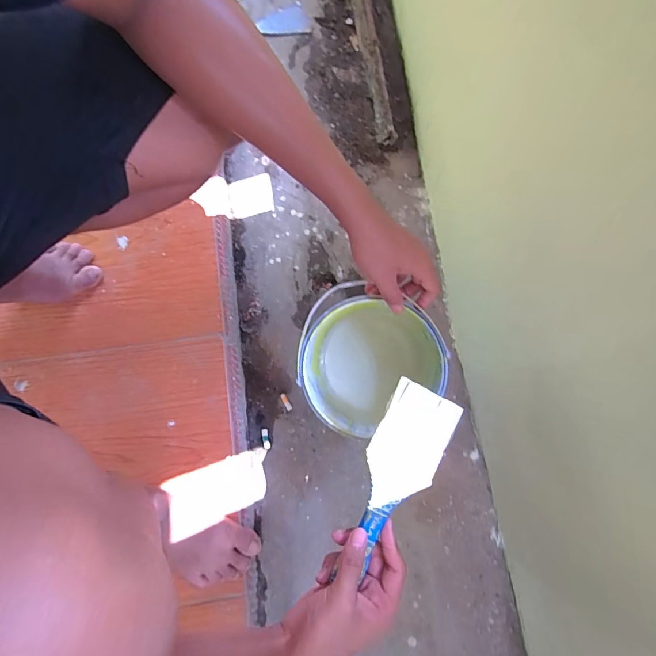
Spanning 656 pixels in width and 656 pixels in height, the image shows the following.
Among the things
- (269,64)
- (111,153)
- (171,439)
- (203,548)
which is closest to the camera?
(269,64)

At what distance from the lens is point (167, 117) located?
362 millimetres

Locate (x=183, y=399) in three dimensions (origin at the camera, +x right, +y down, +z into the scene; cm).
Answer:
(-23.5, 11.5, 62.2)

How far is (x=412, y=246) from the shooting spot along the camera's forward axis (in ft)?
1.395

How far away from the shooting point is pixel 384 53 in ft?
2.560

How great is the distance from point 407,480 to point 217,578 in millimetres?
369

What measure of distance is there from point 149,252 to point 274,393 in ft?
1.071

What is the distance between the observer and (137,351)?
24.86 inches

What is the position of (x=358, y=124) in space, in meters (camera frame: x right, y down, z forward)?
(0.061, -0.403, 0.760)

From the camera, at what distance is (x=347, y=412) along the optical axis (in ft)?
2.108

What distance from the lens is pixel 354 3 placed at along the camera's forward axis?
0.783 meters

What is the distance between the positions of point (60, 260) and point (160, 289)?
0.158 metres

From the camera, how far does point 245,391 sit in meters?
0.643

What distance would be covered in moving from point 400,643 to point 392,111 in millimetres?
907

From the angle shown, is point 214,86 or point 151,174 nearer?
point 214,86

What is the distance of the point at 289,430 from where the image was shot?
25.46 inches

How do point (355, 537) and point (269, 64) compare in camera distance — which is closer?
point (269, 64)

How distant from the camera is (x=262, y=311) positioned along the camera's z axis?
2.247 feet

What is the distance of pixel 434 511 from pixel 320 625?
0.328m

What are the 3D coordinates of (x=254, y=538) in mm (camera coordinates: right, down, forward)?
(-113, 321, 584)

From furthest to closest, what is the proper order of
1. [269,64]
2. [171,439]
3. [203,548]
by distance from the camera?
[171,439] > [203,548] > [269,64]

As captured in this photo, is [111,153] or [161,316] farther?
[161,316]

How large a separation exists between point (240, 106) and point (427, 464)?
1.283 ft
